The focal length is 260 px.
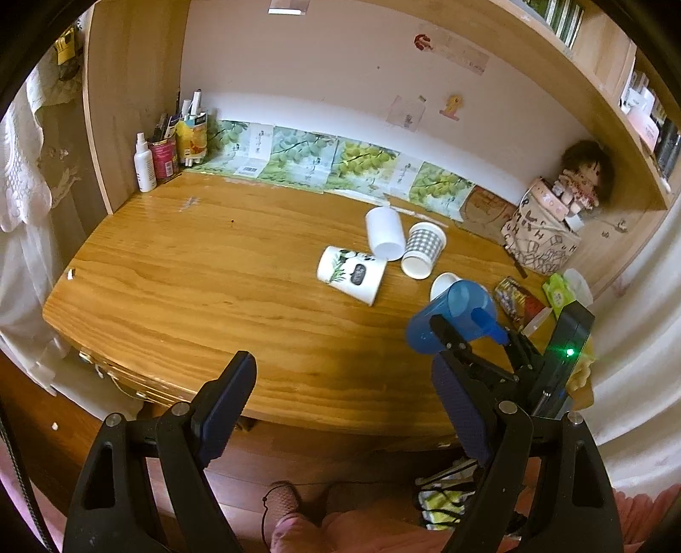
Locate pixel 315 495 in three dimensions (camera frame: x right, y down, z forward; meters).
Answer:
(-0.094, 0.760, 0.714)

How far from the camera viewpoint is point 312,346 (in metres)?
0.32

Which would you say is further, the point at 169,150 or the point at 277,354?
the point at 169,150

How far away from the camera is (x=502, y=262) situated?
0.57m

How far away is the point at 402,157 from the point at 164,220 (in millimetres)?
529

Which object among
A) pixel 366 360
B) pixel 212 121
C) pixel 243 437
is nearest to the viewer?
pixel 366 360

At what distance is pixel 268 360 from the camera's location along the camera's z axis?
0.960 ft

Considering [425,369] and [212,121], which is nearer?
[425,369]

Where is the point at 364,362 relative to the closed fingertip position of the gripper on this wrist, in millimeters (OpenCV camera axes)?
(29, 64, 192)

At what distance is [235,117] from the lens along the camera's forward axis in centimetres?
49.0

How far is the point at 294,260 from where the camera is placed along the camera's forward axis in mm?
401

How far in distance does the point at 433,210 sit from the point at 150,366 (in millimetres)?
668

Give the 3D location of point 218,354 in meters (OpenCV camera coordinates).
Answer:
(-0.147, 0.083, 0.280)

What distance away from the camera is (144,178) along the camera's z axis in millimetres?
395

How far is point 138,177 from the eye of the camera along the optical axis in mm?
389

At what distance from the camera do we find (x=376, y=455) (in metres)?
0.86

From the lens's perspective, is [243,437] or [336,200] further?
[243,437]

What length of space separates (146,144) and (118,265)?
0.835 ft

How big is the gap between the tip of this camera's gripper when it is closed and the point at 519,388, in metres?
0.17

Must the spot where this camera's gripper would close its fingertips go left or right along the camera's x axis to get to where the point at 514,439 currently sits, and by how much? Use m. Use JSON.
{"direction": "right", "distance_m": 0.055}

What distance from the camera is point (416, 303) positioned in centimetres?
40.6

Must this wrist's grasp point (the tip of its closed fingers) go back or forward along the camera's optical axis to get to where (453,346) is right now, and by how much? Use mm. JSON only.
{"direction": "forward", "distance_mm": 82}

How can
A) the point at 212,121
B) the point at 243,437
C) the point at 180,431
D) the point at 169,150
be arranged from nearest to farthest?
the point at 180,431
the point at 169,150
the point at 212,121
the point at 243,437

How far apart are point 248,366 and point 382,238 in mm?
345

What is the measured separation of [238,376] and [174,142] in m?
0.57

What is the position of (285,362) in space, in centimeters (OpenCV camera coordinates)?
(-6.6, 9.2, 29.8)

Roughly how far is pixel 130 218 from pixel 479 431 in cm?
56.9
